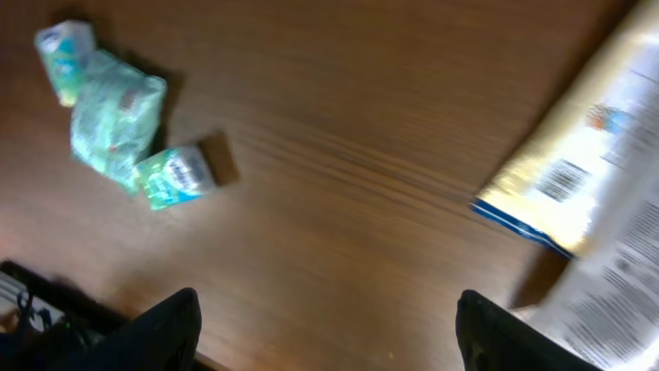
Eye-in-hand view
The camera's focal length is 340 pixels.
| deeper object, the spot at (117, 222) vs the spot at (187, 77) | the spot at (117, 222) |
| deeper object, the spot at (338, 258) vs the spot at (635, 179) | the spot at (338, 258) |
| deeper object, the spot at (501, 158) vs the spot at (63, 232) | the spot at (63, 232) |
